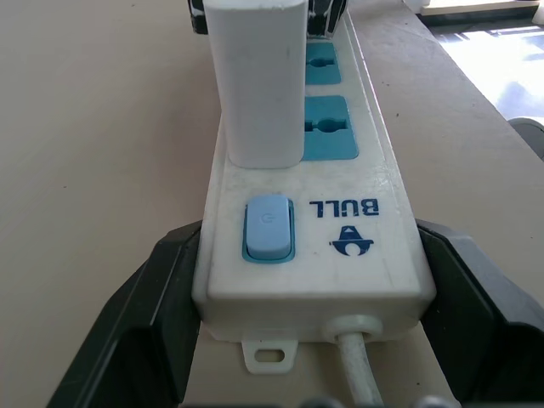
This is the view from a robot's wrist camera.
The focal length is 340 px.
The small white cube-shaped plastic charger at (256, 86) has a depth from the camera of 8.5 centimetres.
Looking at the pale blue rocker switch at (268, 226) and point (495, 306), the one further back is the pale blue rocker switch at (268, 226).
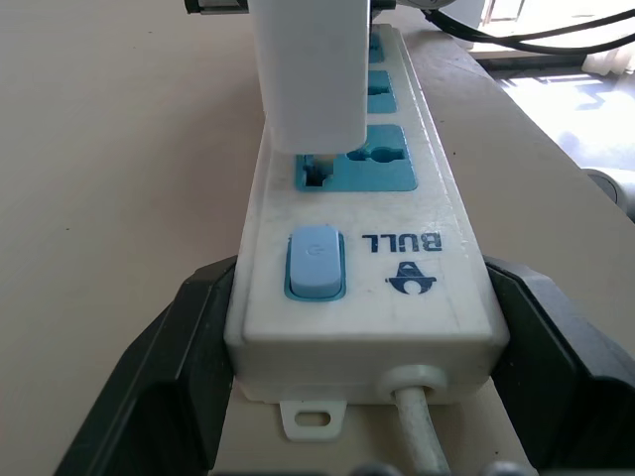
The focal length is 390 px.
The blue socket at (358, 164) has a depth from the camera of 11.3 centimetres.
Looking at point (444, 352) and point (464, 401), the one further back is point (464, 401).
